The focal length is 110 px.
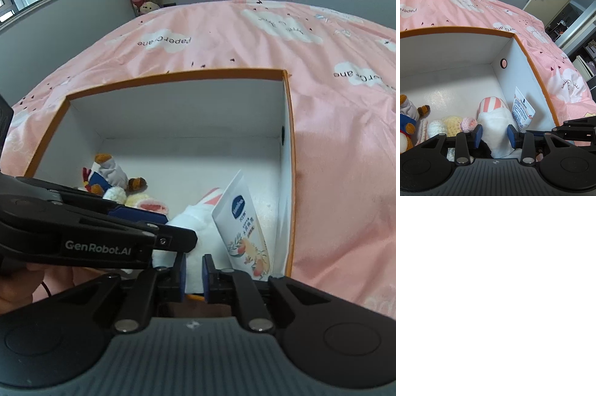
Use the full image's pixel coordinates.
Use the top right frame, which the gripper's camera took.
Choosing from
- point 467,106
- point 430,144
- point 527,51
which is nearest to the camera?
point 430,144

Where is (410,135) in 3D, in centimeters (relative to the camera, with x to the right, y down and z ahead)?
(-12.9, 5.5, 12.1)

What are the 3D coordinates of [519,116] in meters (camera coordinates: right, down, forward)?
(0.036, 0.032, 0.188)

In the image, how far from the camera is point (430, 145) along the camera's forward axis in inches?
2.87

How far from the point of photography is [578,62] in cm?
160.1

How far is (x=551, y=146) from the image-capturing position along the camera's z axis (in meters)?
0.07

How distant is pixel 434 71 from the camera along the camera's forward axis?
214 mm

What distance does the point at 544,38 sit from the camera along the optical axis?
67.3 centimetres

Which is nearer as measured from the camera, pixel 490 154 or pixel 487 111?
pixel 490 154

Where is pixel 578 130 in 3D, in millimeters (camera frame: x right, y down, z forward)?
(106, 42, 116)

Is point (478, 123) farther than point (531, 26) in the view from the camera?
No

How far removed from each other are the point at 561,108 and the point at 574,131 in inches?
6.82

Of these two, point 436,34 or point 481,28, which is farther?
point 481,28

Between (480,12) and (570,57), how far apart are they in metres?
1.99

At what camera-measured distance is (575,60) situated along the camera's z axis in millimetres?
1658

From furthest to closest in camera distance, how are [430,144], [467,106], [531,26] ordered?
1. [531,26]
2. [467,106]
3. [430,144]

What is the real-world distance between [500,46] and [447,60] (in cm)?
11.6

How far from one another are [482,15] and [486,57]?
40.2cm

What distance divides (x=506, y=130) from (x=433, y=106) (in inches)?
5.54

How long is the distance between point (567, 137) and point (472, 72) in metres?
0.23

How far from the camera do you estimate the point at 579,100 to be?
0.33m

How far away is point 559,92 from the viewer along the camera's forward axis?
0.34 metres

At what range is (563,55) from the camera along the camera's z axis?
0.67m
